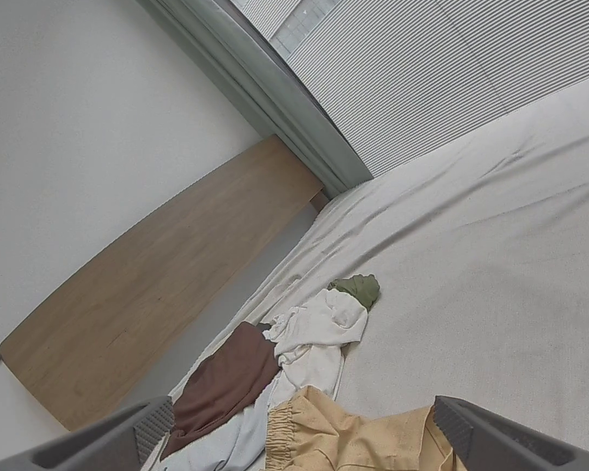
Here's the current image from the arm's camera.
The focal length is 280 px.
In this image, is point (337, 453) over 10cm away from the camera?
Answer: Yep
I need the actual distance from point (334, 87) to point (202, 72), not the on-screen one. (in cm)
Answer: About 74.0cm
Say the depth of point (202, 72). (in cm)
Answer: About 141.9cm
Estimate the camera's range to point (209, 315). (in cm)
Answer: About 100.7cm
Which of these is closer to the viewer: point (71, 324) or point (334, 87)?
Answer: Point (71, 324)
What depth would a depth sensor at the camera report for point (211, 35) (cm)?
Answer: About 121.5cm
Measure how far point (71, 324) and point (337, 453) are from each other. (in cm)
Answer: About 88.7cm
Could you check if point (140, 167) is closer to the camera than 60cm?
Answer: Nope
